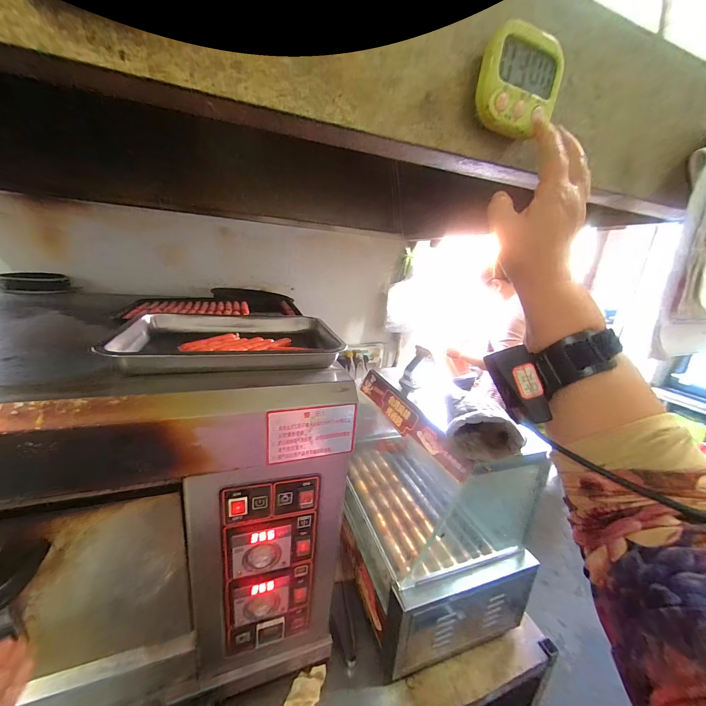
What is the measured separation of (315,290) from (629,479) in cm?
125.1

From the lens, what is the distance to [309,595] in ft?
1.862

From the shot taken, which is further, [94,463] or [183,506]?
[183,506]

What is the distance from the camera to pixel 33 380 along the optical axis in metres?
0.397

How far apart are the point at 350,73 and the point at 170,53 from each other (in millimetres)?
130

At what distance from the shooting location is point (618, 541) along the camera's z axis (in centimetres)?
22.4

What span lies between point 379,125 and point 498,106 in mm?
107

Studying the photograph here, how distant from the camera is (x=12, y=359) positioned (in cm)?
43.0

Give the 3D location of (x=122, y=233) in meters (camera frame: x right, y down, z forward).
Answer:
(-0.821, -0.426, 1.080)

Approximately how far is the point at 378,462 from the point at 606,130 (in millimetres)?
912

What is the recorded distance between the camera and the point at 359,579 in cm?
76.9

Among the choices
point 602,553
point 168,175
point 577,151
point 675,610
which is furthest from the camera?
point 168,175

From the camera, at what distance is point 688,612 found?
173mm

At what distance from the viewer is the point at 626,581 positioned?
0.206 metres

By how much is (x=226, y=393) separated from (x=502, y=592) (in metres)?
0.714

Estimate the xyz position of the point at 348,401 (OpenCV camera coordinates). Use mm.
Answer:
(-7, 72, 456)

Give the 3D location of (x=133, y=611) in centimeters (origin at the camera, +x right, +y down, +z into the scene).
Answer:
(-34.3, 40.2, 47.1)

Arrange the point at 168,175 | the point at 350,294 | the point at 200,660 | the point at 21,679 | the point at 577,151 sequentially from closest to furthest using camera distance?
the point at 577,151 < the point at 21,679 < the point at 200,660 < the point at 168,175 < the point at 350,294

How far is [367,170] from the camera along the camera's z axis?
1.181m

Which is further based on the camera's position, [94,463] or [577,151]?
[94,463]

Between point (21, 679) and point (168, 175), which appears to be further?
point (168, 175)

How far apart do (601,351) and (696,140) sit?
37.7 centimetres

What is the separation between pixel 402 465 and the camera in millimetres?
1004
